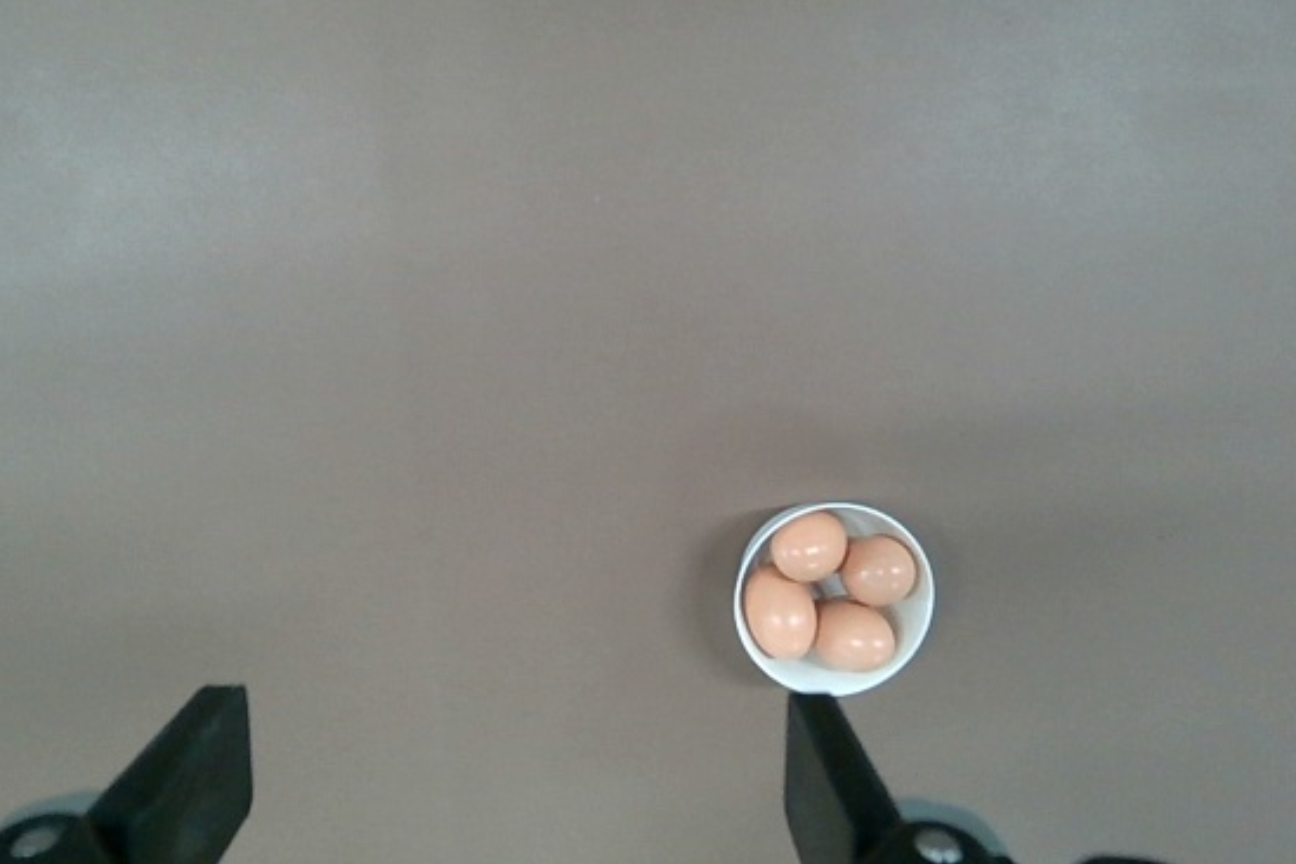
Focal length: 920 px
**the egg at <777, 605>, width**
approx. 1.6 inches

